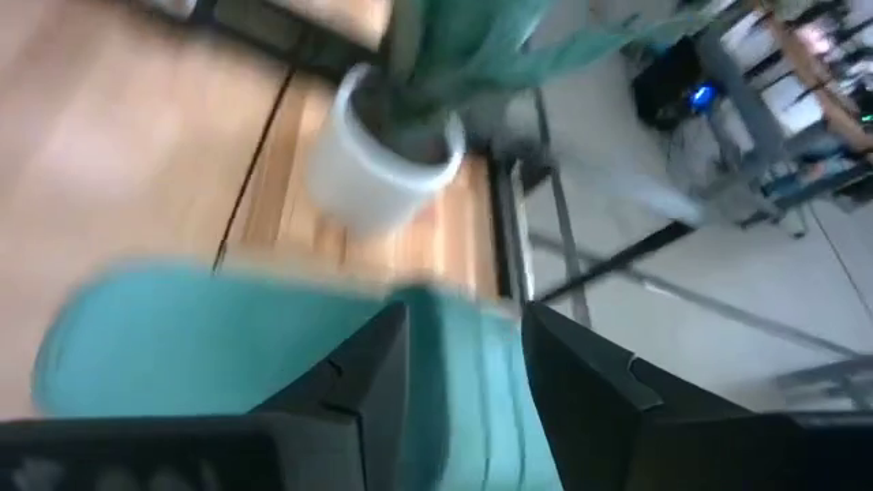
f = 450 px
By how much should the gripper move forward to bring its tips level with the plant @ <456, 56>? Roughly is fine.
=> 14 cm
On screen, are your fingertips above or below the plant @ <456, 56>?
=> below
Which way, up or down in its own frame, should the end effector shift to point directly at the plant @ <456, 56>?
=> up
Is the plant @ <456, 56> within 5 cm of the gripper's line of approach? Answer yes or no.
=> no
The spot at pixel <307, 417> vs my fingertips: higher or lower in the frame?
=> lower
